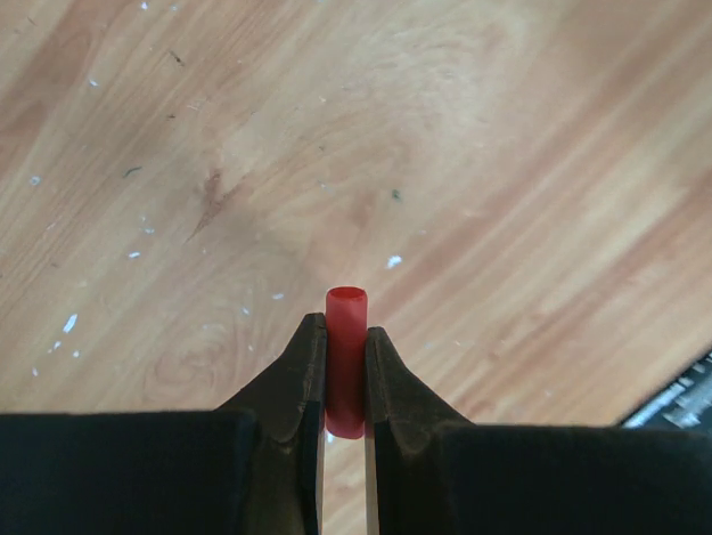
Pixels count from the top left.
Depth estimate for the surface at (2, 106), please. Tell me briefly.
Maybe 16 cm.
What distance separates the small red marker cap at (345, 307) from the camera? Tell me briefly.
Close to 13 cm.
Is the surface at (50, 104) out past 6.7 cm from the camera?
Yep
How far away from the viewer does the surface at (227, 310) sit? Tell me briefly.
About 19 cm.
